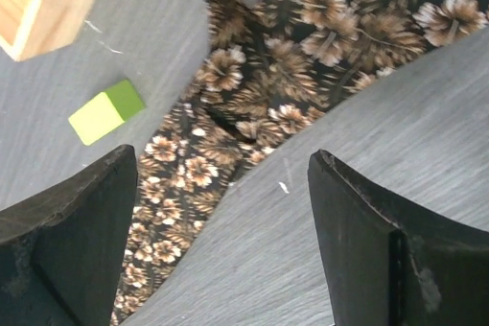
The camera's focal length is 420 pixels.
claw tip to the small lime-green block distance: 15.1 cm.
